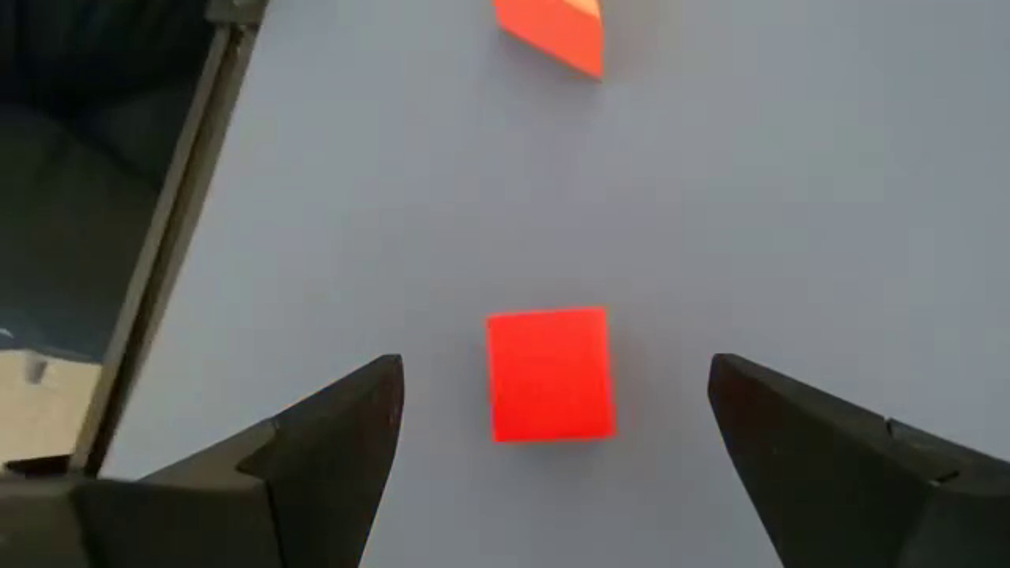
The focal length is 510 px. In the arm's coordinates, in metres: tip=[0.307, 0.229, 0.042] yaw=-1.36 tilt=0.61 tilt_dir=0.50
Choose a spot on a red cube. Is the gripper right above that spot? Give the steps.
Red cube: pixel (548, 373)
Spot straight below the gripper: (564, 376)
Error right in the image: about -0.003 m
Error up in the image: about 0.000 m
Image right, in the arm's axes = (cos(yaw), sin(yaw)) = (cos(-1.36), sin(-1.36)) = (0.209, -0.978)
Image up, in the arm's axes = (-sin(yaw), cos(yaw)) = (0.978, 0.209)
Move = error right * image right + error up * image up = -0.003 * (0.209, -0.978) + 0.000 * (0.978, 0.209) = (-0.001, 0.003) m
Target = tip + move = (0.307, 0.229) + (-0.001, 0.003) = (0.306, 0.232) m
Distance to move = sqrt((-0.001)^2 + 0.003^2) = 0.003 m
Lined up (within 0.02 m)? 0.003 < 0.02, so yes
